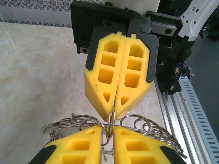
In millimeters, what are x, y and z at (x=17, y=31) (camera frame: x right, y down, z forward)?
(-390, -226, 582)

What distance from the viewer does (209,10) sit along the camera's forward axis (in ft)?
1.034

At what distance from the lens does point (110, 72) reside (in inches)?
3.79

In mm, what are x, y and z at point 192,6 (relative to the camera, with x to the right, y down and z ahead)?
(214, -192, 334)

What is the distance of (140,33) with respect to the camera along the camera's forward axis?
4.19 inches

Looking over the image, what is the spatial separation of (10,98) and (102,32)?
39.4 cm

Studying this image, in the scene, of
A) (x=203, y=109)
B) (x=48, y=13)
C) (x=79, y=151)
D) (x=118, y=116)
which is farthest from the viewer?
(x=48, y=13)

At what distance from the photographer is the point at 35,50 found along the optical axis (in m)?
0.513

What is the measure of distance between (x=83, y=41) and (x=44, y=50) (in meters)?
0.438

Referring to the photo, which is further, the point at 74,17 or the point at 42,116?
the point at 42,116

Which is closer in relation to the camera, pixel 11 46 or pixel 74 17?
pixel 74 17

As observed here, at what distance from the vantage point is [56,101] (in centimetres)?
38.3

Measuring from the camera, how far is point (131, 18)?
11.3 cm

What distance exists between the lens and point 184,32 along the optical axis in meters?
0.358

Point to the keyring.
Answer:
[79,121]

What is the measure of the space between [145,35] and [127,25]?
2.0cm

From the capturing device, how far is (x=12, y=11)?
65.8 centimetres
